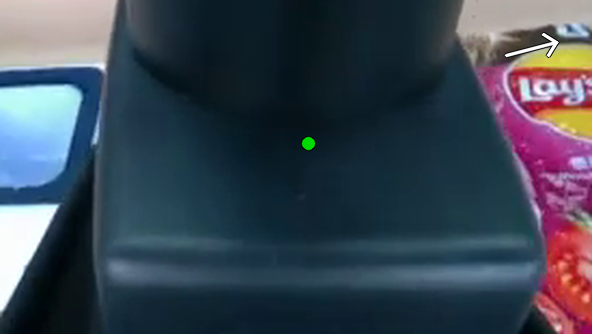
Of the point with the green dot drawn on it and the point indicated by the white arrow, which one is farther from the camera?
point indicated by the white arrow

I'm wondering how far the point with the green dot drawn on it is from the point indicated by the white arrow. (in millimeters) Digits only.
313

